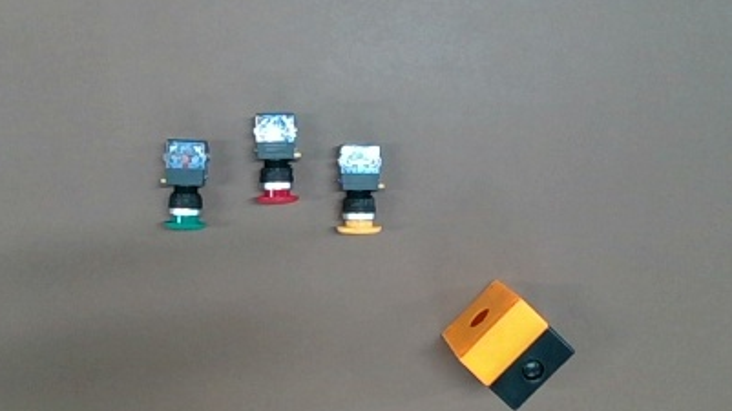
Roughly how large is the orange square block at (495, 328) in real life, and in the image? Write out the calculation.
Real size: about 7.1 cm
Edges: (462, 362), (524, 300)
Size in the image = sqrt((524 - 462)^2 + (362 - 300)^2) = 88 px
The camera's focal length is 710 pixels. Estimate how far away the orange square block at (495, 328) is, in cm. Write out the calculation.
Depth = focal length * real size / size in the image = 710 * 7.1 / 88 = 57.3 cm
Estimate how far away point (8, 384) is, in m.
0.658
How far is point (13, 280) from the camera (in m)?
0.648
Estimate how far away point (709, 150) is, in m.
0.629
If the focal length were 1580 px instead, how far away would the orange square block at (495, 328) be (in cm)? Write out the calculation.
Depth = focal length * real size / size in the image = 1580 * 7.1 / 88 = 127.5 cm
